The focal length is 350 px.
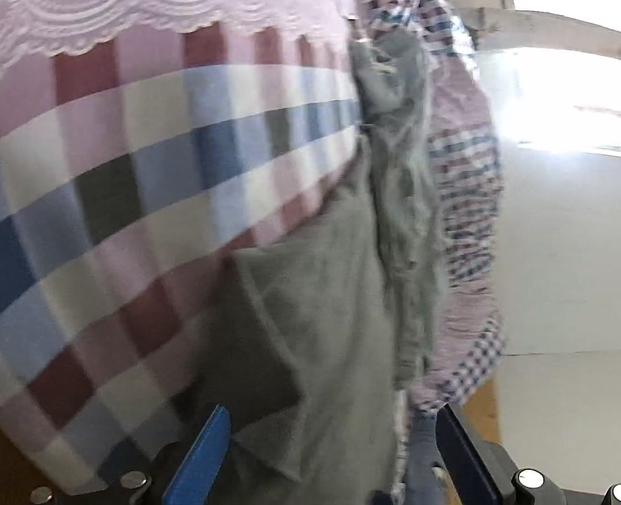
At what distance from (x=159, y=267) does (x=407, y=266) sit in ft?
1.908

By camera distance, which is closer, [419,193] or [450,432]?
[450,432]

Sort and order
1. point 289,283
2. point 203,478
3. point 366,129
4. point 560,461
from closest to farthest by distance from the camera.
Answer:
point 203,478
point 289,283
point 366,129
point 560,461

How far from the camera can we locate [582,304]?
4.681ft

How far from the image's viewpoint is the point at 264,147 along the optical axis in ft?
0.536

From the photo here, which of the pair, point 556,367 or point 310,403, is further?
point 556,367

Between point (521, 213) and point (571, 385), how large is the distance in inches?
37.92

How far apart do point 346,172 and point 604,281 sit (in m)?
1.833

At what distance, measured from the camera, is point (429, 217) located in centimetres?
86.9

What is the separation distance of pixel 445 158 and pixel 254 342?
87.0cm

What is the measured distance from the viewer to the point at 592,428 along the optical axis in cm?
109.7

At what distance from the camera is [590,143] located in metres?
1.182

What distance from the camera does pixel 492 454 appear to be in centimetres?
7.1

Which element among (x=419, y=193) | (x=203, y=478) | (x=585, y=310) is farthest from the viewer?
(x=585, y=310)

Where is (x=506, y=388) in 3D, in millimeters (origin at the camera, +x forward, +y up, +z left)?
(1492, -665, -1014)

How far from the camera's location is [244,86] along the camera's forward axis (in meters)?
0.144

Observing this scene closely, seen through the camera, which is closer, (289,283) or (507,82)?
(289,283)

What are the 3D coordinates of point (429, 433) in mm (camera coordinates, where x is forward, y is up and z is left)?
(1079, -639, -432)

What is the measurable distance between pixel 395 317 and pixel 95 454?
494 mm

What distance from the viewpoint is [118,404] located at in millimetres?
114

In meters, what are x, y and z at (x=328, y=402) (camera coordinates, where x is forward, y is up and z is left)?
(0.215, -0.098, -0.012)

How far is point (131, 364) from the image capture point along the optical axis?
11.9 centimetres

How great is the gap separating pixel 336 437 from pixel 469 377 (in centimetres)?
98.3
